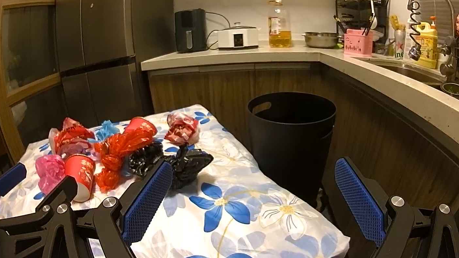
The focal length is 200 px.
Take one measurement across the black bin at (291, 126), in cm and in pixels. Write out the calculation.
Real size ~ 19.7 cm
Opposite edges: (249, 136), (328, 153)
Size in the image = sqrt((328 - 249)**2 + (153 - 136)**2) = 81 px
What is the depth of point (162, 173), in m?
0.096
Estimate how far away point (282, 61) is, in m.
1.000
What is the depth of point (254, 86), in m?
1.044
